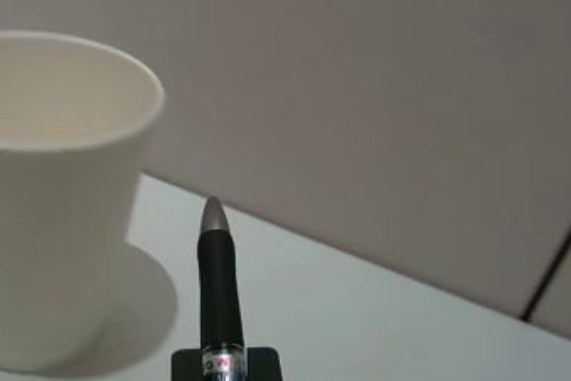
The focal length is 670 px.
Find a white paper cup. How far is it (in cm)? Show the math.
Location: (31, 123)
Edges: (12, 30), (94, 336)
Size in the image = √((94 − 12)² + (336 − 30)²) = 317 px
True size ≈ 12.9 cm
Depth = focal length × true size ÷ size in the image = 670 × 12.9 ÷ 317 = 27.3 cm
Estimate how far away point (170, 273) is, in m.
0.331
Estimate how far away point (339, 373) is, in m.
0.293
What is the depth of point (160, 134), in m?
0.382
